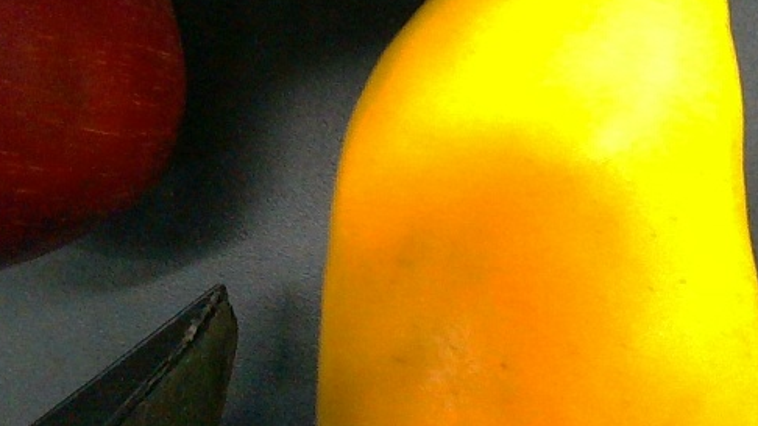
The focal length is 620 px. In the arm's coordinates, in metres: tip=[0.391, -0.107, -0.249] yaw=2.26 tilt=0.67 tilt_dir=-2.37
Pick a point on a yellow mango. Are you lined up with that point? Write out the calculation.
Yellow mango: pixel (551, 248)
Spot straight below the gripper: (475, 301)
Offset right in the image ≈ 0.008 m
Offset up in the image ≈ 0.008 m
Image right, in the arm's axes = (cos(yaw), sin(yaw)) = (cos(2.26), sin(2.26)) = (-0.636, 0.772)
Image up, in the arm's axes = (-sin(yaw), cos(yaw)) = (-0.772, -0.636)
Move = offset right * image right + offset up * image up = 0.008 * (-0.636, 0.772) + 0.008 * (-0.772, -0.636) = (-0.011, 0.001) m
Target = tip + move = (0.391, -0.107) + (-0.011, 0.001) = (0.380, -0.106) m
Length of the move = sqrt((-0.011)^2 + 0.001^2) = 0.011 m
Lined up (within 0.02 m)? 0.011 < 0.02, so yes
